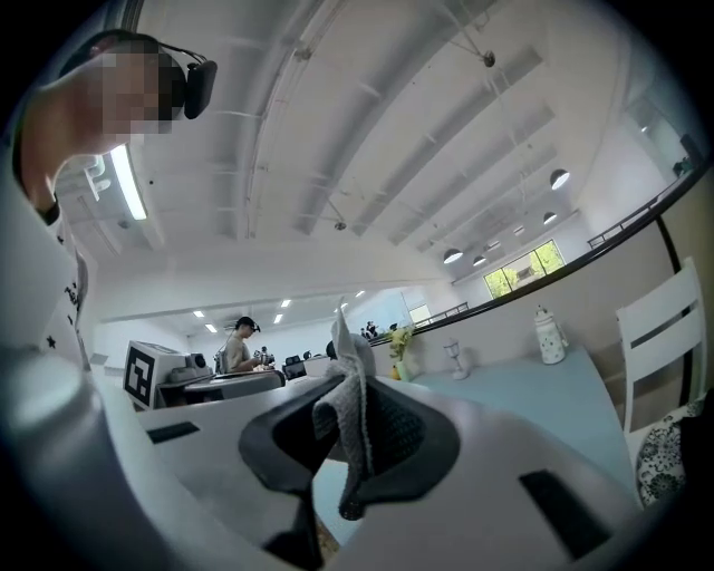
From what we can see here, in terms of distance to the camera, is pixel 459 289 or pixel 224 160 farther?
pixel 459 289

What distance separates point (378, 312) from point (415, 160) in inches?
164.36

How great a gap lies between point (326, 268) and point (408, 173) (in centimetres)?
253.0

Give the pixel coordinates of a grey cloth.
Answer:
(341, 429)

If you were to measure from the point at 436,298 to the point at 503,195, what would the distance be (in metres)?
3.710

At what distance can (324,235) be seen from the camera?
11.955ft

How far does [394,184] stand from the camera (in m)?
3.145

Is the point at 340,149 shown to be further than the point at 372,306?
No

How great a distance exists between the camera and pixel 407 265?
4.908 metres

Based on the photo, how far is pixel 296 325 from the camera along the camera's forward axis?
18.846 ft

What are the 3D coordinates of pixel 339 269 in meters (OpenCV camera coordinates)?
(-0.363, -0.453, 3.540)

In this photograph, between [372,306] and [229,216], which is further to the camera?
[372,306]

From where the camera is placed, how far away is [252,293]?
244.4cm

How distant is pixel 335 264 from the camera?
11.565ft

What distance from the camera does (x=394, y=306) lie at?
5.198 metres

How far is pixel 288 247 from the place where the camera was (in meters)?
3.097

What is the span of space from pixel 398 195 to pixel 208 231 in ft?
12.435

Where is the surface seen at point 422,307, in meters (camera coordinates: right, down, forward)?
(2.121, 0.538, 5.250)
